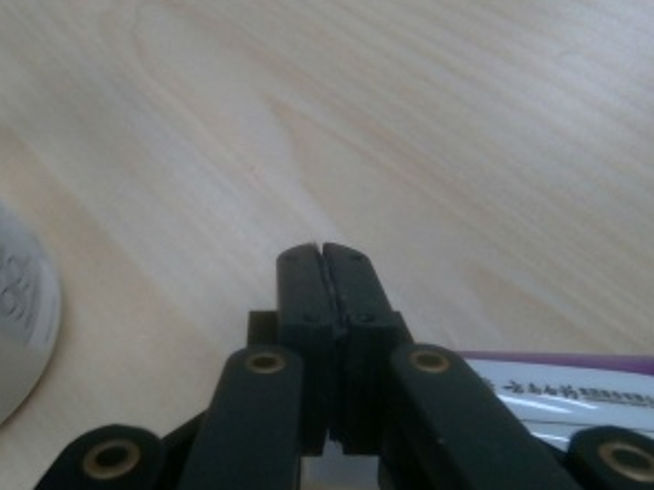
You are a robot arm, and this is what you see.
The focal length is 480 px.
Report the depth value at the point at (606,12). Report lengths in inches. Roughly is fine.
Looks like 7 in.

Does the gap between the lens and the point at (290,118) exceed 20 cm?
no

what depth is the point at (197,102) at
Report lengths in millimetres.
About 157 mm from the camera.

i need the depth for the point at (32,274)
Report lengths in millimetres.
Depth: 106 mm.

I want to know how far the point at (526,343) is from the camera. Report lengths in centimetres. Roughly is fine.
Its depth is about 13 cm.

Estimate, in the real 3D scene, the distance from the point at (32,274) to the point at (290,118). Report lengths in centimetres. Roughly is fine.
Best guess: 9 cm.

